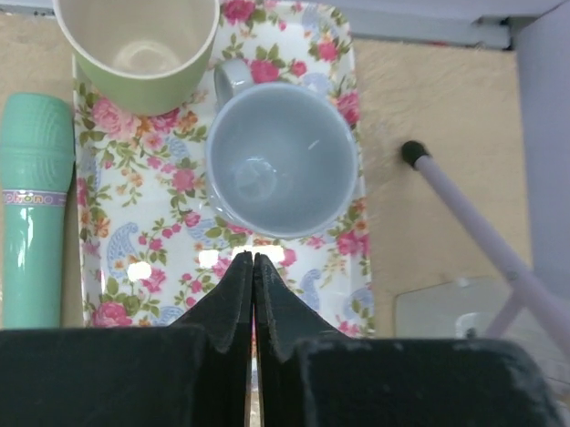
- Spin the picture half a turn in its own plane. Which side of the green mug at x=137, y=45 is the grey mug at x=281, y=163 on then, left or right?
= left
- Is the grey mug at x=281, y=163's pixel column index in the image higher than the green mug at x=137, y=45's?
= yes
